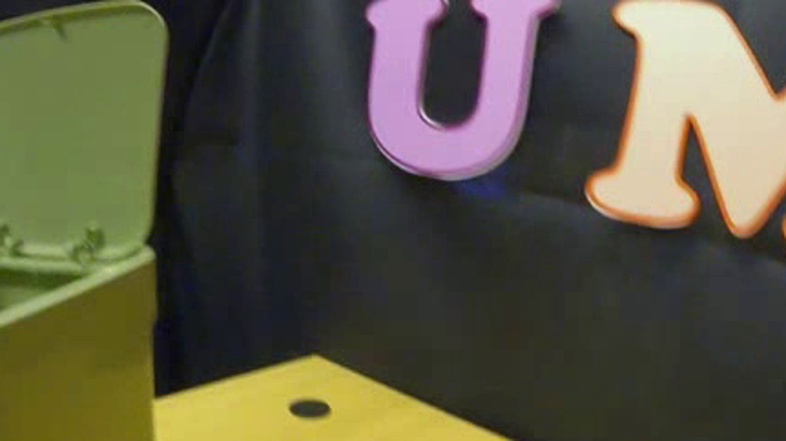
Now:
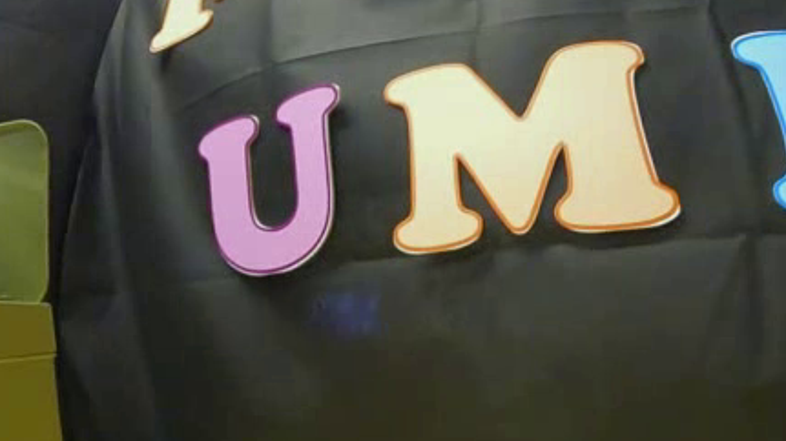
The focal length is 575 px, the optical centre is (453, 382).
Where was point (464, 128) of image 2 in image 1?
[705, 85]
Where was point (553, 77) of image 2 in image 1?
out of view
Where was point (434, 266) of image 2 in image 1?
[624, 232]
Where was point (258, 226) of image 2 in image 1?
[423, 120]
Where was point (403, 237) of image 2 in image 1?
[598, 191]
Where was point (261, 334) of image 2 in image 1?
[400, 233]
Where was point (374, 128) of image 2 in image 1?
[594, 48]
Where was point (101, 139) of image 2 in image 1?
out of view
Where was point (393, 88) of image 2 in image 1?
[626, 9]
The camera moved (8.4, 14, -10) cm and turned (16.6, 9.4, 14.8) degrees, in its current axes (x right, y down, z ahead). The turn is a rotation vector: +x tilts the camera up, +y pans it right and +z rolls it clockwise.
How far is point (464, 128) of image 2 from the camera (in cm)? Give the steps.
Same point in image 1: (705, 85)
Lens distortion: too large to triangulate
Depth by eye ≈ 70.5 cm
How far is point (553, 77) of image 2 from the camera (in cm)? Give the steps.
Same point in image 1: out of view, so can't triangulate
Depth by eye ≈ 64.5 cm
